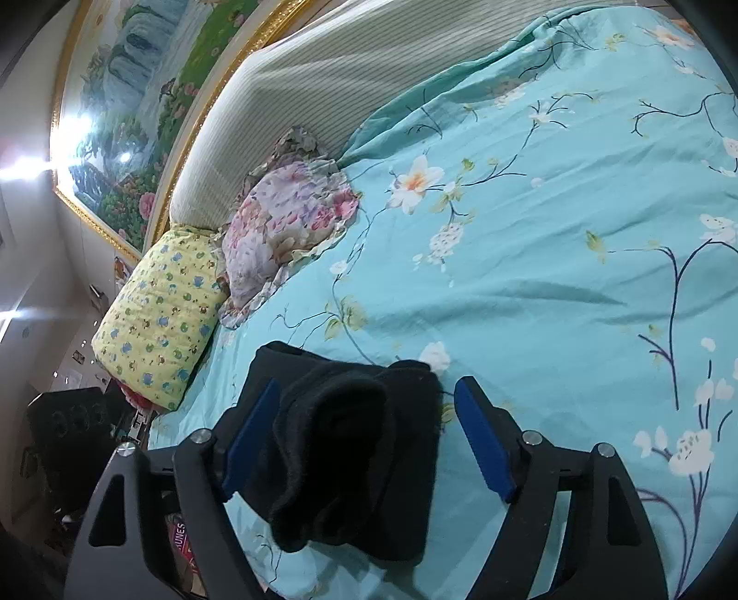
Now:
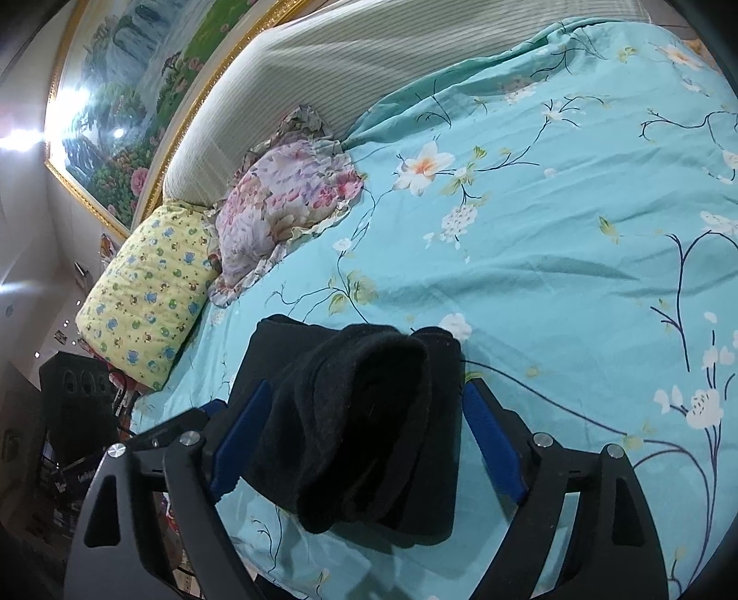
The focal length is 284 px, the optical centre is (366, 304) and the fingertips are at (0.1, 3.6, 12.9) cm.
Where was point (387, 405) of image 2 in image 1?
[354, 442]
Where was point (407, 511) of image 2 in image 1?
[378, 536]
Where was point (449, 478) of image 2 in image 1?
[421, 508]
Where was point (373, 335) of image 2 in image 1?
[338, 376]
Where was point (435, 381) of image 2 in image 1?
[404, 417]
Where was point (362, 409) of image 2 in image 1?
[330, 444]
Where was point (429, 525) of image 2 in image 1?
[402, 550]
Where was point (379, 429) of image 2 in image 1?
[349, 461]
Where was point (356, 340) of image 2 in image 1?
[323, 380]
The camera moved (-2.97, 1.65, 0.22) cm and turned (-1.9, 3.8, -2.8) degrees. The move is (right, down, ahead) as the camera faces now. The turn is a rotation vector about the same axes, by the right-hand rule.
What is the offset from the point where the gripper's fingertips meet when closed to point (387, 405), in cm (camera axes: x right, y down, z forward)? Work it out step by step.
Match in image 1: (354, 442)
Lens distortion: small
Without the rotation = (354, 442) rotated by (1.9, -3.8, 2.8) degrees = (329, 430)
Parallax in x = 329 - 387 = -58 px
Pixels from centre = 329 - 366 = -37 px
Depth = (focal length × move right - pixels from centre × move ahead) / parallax = (284 × (-2.97) - (-37) × 0.22) / (-58) = (-843.48 - (-8.14)) / (-58) = -835.34 / (-58) = 14.4 cm
Right of the camera ≈ 1.1 cm
Down from the camera ≈ 5.4 cm
From the fingertips = (right, down, depth) - fingertips = (1.1, 5.4, 14.4) - (0.1, 3.6, 12.9) = (1.0, 1.8, 1.5) cm
Between the fingers? no
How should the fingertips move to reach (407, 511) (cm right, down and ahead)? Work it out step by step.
Match in image 1: (378, 536)
Lens distortion: too large to triangulate
Estimated depth ≈ 12.0 cm
Right of the camera ≈ 2.2 cm
Down from the camera ≈ 11.0 cm
From the fingertips = (right, down, depth) - fingertips = (2.2, 11.0, 12.0) - (0.1, 3.6, 12.9) = (2.1, 7.4, -0.9) cm
Between the fingers? no
